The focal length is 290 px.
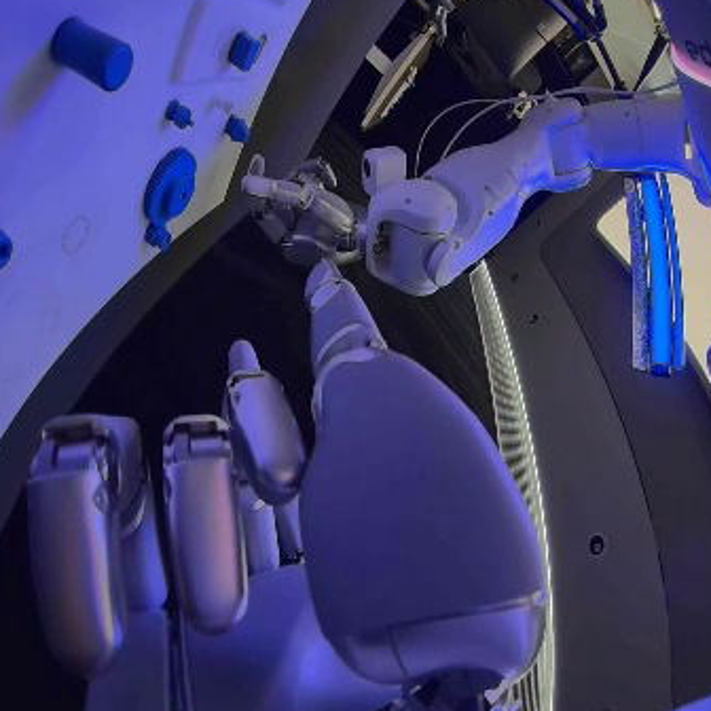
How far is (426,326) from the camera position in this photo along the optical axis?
63.43 inches

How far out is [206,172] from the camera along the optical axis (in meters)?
0.28

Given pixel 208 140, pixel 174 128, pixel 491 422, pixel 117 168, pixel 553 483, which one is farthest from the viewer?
pixel 491 422

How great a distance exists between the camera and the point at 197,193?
0.29 m

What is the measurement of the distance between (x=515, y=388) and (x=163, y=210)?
2.15m

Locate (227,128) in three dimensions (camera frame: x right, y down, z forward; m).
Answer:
(-0.130, -0.200, 0.254)

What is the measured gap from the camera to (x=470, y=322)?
2.35m

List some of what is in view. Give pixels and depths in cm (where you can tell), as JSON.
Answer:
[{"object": "blue cylinder", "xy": [96, 49]}, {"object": "gear", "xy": [170, 185], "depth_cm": 19.9}]

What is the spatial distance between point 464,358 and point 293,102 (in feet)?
5.67

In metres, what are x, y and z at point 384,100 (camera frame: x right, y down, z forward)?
(0.195, -1.216, 1.471)

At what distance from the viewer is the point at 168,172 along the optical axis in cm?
18.9

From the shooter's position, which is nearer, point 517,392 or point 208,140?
point 208,140

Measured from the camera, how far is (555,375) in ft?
5.37

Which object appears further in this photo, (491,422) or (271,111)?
(491,422)

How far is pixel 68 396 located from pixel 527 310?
2.56 meters

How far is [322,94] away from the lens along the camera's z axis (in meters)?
0.50

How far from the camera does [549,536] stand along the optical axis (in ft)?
3.94

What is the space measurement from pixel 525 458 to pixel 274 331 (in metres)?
1.62
